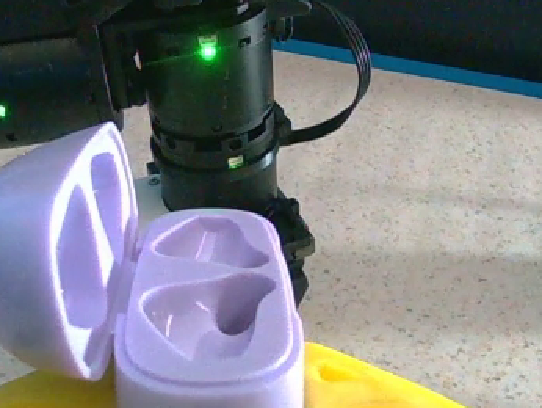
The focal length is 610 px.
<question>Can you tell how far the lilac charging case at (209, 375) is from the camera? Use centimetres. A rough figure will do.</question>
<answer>roughly 6 centimetres</answer>
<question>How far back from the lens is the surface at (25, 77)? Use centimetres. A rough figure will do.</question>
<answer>roughly 22 centimetres</answer>
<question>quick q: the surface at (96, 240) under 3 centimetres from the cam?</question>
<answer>no</answer>
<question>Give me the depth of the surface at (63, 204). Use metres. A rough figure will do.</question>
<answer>roughly 0.06 metres</answer>
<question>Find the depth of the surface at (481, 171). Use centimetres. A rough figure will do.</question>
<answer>roughly 53 centimetres</answer>
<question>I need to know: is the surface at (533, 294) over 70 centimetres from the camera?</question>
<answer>no</answer>
